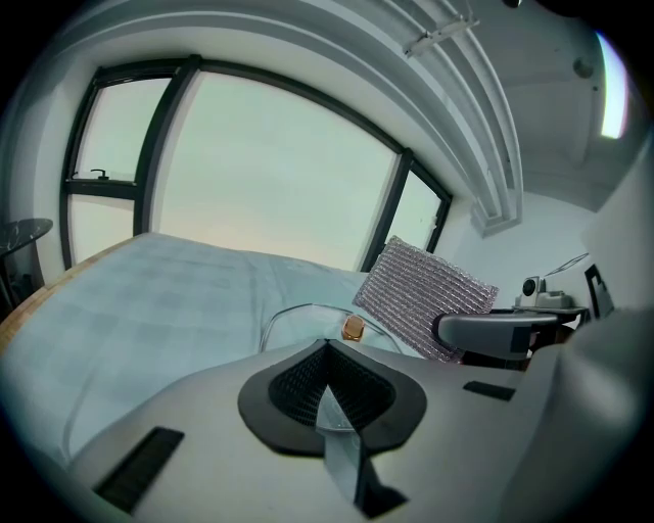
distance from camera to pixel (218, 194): 77.2 cm.
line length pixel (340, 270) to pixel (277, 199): 60.7 cm.
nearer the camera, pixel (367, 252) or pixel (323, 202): Pixel (323, 202).
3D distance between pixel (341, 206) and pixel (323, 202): 15.1 cm.
